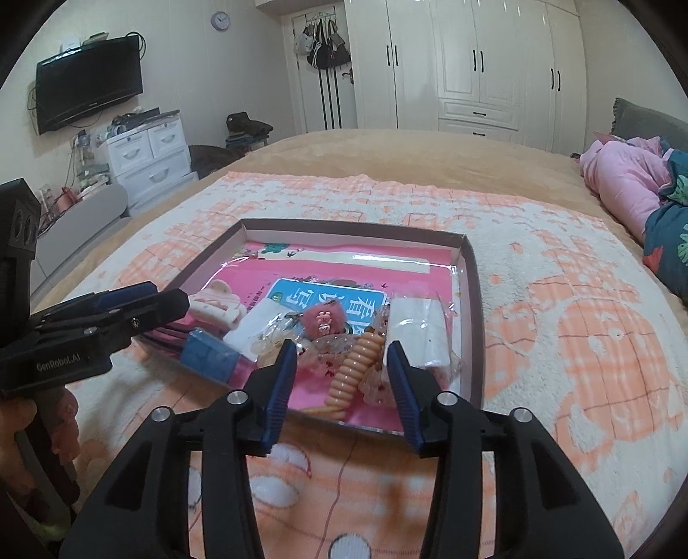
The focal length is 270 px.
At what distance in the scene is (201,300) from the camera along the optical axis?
234 millimetres

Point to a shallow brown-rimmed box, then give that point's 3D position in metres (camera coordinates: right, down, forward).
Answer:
(468, 258), at (0.130, -0.024, 0.247)

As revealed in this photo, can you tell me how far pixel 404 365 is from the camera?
0.10m

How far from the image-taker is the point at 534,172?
26.04 inches

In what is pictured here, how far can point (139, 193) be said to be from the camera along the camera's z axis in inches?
42.06

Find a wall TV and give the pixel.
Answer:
(88, 82)

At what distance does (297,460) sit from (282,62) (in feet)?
11.75

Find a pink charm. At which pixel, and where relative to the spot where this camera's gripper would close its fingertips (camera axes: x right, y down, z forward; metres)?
(324, 323), offset (-0.014, -0.006, 0.069)

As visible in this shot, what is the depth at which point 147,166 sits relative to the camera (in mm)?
1071

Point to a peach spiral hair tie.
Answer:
[354, 370]

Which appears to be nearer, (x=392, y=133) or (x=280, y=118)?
(x=392, y=133)

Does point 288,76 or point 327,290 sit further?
point 288,76

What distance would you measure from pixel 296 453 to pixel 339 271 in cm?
19.6

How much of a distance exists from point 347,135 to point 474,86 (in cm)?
159.1

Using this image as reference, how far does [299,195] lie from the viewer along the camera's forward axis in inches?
19.28

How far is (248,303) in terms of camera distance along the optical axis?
0.868ft

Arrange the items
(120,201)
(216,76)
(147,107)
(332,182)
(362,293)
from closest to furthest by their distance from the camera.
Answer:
(362,293) → (332,182) → (120,201) → (147,107) → (216,76)

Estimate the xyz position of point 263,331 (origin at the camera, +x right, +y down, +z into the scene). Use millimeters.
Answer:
(-67, 42, 217)

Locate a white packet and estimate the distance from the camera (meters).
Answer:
[419, 331], 0.156 meters

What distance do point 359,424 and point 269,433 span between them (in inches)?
4.42

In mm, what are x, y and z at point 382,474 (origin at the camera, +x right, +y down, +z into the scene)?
(26, 120, 131)

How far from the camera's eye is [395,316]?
0.17 metres
